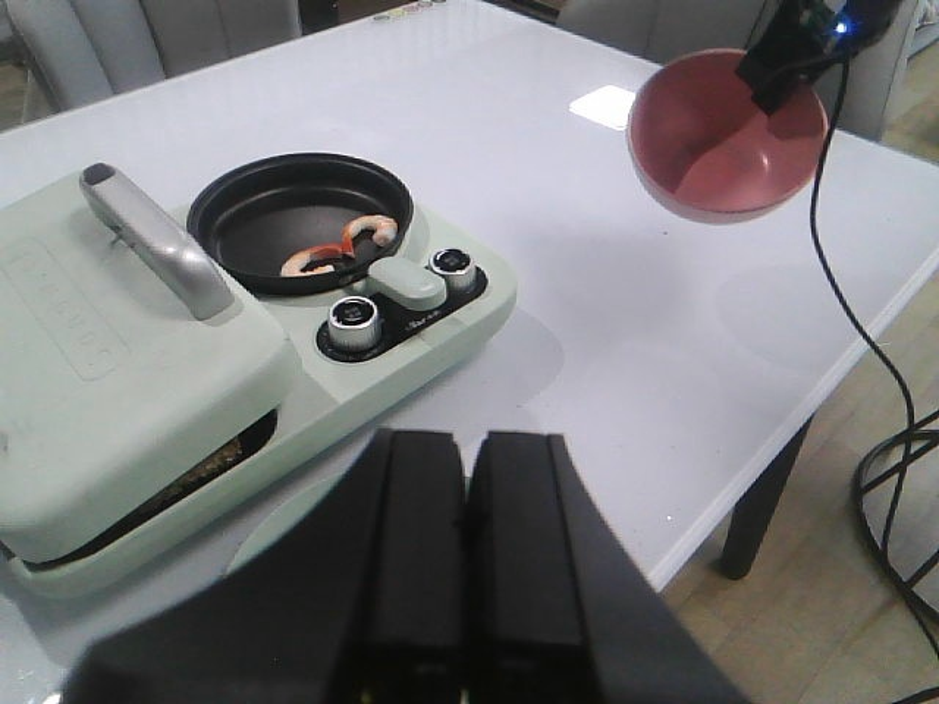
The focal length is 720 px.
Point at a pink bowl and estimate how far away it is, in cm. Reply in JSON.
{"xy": [709, 153], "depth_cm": 54.8}
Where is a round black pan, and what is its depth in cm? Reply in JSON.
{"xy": [285, 204], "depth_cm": 59.7}
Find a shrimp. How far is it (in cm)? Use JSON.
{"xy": [386, 228], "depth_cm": 55.2}
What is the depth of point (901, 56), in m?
0.82
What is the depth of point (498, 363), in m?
0.54
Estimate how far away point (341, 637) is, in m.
0.07
